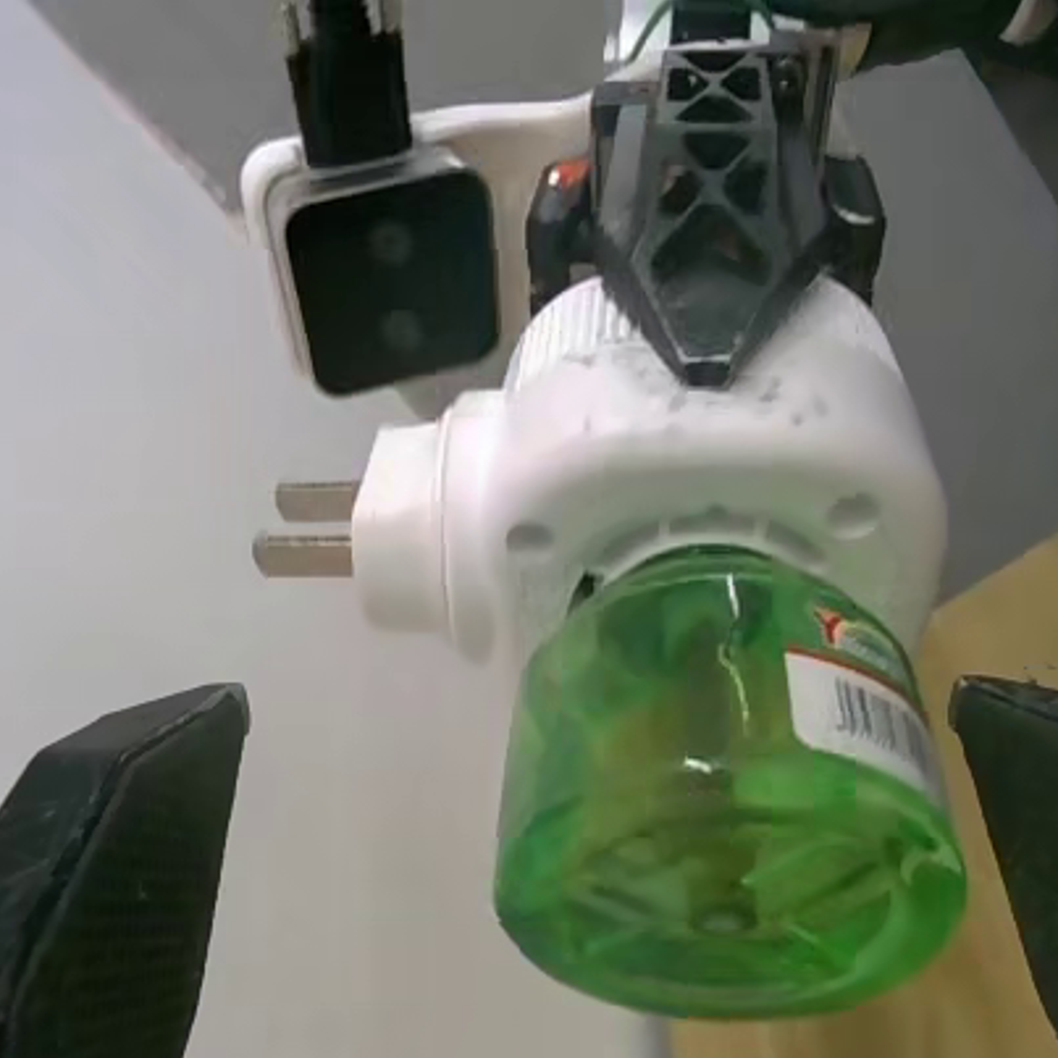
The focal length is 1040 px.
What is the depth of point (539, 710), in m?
0.103
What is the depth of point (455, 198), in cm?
19.3
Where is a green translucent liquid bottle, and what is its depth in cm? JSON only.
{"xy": [733, 844], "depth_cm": 8.8}
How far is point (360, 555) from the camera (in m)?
0.125
